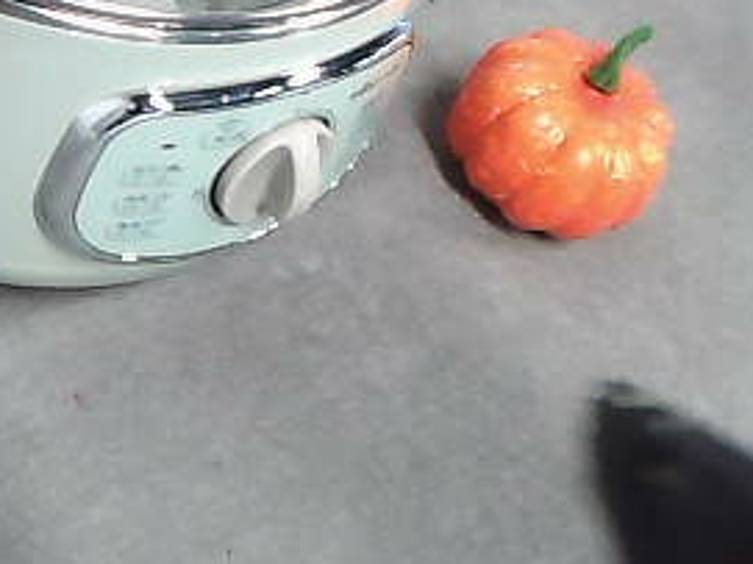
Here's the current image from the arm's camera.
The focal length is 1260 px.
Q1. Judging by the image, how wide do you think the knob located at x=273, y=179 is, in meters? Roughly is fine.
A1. approximately 0.04 m

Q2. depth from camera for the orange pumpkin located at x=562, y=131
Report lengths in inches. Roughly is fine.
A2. approximately 18 in

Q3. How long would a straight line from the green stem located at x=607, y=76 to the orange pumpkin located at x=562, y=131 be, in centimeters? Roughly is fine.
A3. approximately 3 cm

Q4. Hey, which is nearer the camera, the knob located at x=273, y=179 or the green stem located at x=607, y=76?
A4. the knob

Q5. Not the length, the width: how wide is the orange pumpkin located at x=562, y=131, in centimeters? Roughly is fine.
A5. approximately 8 cm

